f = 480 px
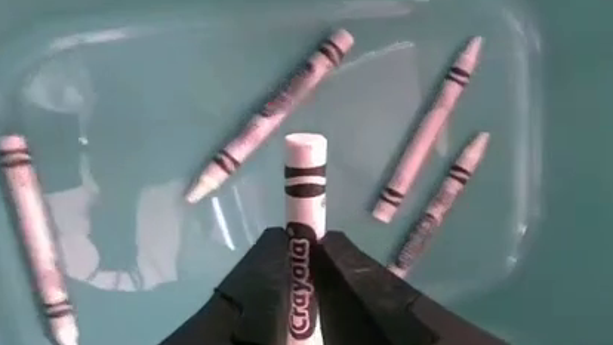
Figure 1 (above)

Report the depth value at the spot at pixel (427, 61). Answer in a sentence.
Relative to the camera, the spot at pixel (427, 61) sits at a depth of 22.0 centimetres.
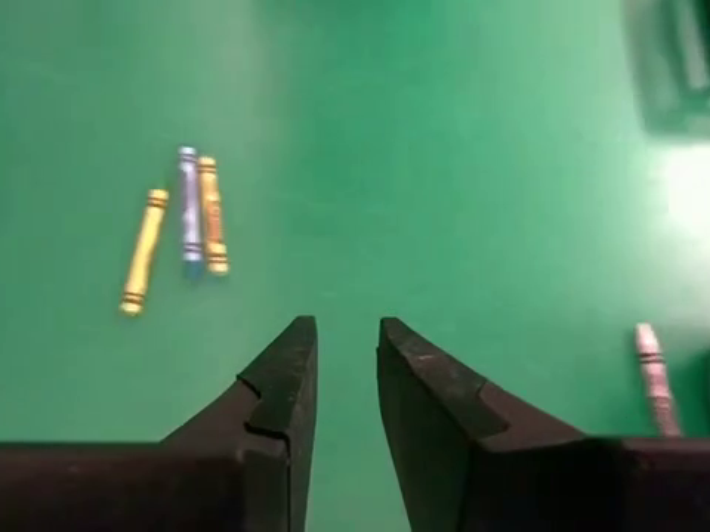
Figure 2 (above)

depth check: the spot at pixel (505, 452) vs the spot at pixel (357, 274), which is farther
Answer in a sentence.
Of the spot at pixel (505, 452) and the spot at pixel (357, 274), the one farther from the camera is the spot at pixel (357, 274).
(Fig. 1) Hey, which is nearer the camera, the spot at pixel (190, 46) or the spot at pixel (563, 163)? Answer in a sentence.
The spot at pixel (190, 46) and the spot at pixel (563, 163) differ in depth, and the closer of them is the spot at pixel (190, 46).
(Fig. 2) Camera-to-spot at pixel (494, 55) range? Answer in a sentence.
Measured from the camera, the spot at pixel (494, 55) is 37.5 centimetres away.
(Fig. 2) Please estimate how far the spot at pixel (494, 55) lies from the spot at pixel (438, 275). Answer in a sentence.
The real-world distance between the spot at pixel (494, 55) and the spot at pixel (438, 275) is approximately 18.8 centimetres.
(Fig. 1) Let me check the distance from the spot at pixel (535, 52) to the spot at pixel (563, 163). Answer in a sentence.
The spot at pixel (563, 163) lies at a distance from the spot at pixel (535, 52) of about 5.3 centimetres.
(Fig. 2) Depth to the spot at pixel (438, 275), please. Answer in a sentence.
Along the camera's viewing axis, the spot at pixel (438, 275) is 30.8 centimetres out.
